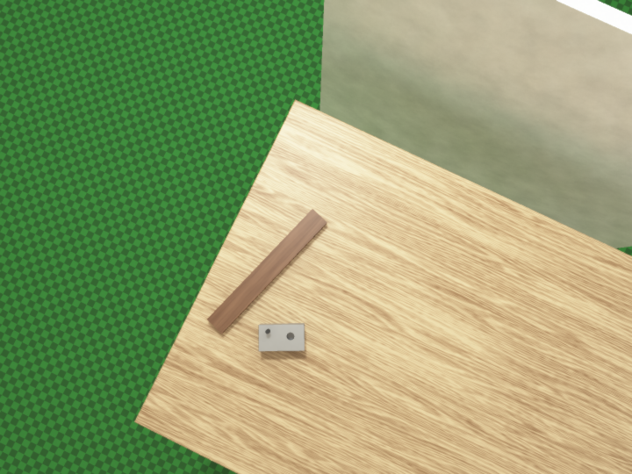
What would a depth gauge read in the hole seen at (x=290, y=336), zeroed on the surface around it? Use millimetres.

21 millimeters

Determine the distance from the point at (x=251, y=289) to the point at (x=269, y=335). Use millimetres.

82 millimeters

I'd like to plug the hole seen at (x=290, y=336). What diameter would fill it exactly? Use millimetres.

12 millimeters

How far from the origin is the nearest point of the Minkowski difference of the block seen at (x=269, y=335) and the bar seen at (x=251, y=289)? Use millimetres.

35 millimeters

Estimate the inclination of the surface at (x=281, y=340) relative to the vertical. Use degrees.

90 deg

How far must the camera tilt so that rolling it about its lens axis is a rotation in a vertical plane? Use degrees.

84 deg

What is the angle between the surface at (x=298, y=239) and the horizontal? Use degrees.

0 deg

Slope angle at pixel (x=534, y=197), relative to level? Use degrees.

90 deg

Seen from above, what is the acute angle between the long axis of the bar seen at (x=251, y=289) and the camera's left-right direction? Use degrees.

47 deg

